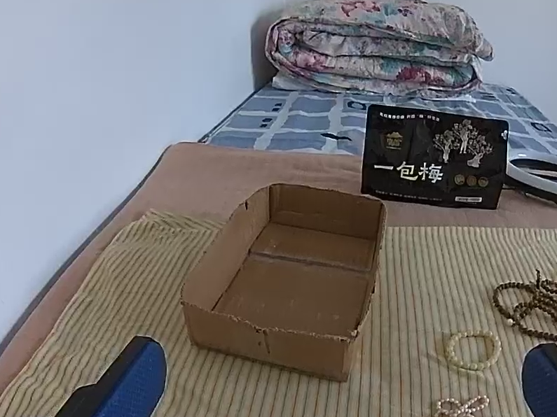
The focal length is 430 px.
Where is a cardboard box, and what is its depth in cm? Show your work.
Location: (281, 289)
Endpoints: (207, 251), (372, 293)
Size in pixels = √((372 − 207)² + (293 − 251)²) = 170 px
Actual size ≈ 19.0 cm
Depth = focal length × actual size ÷ size in pixels = 430 × 19.0 ÷ 170 = 48.1 cm
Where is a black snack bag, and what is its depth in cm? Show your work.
Location: (421, 157)
Endpoints: (364, 149), (505, 167)
Size in pixels = √((505 − 364)² + (167 − 149)²) = 142 px
Actual size ≈ 23.4 cm
Depth = focal length × actual size ÷ size in pixels = 430 × 23.4 ÷ 142 = 70.9 cm
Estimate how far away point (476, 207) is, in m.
0.69
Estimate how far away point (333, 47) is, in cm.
132.1
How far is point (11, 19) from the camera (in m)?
0.34
